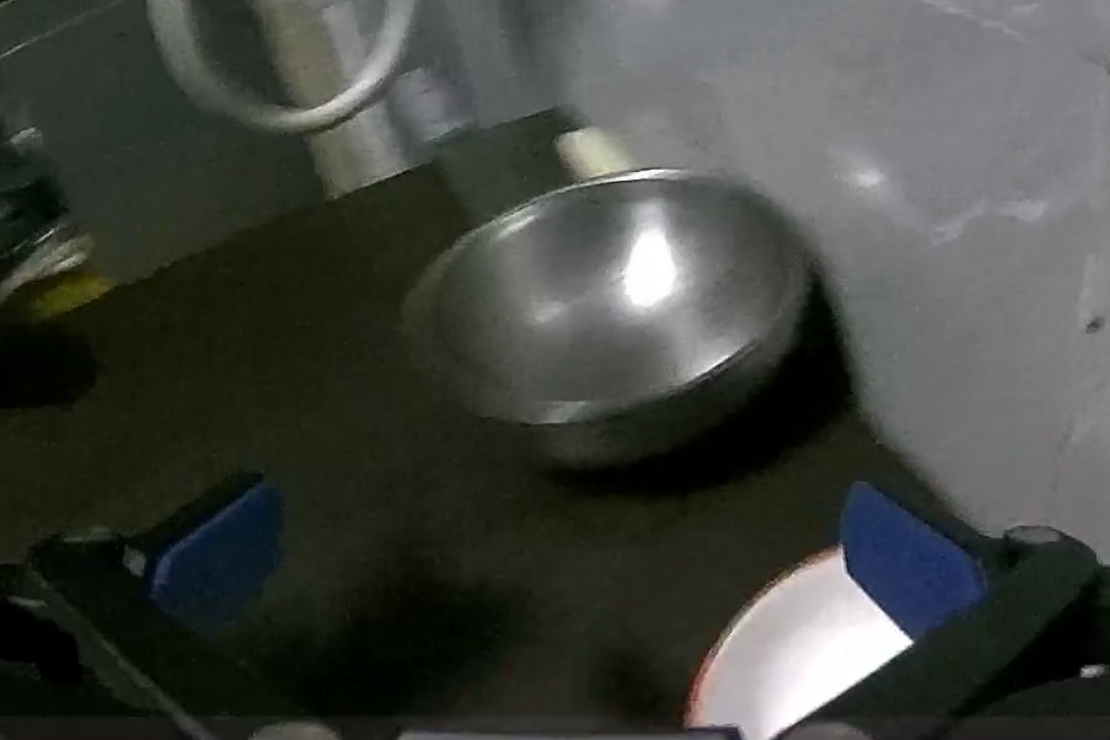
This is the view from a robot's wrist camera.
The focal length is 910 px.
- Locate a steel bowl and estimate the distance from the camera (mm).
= 612,314, 314 mm
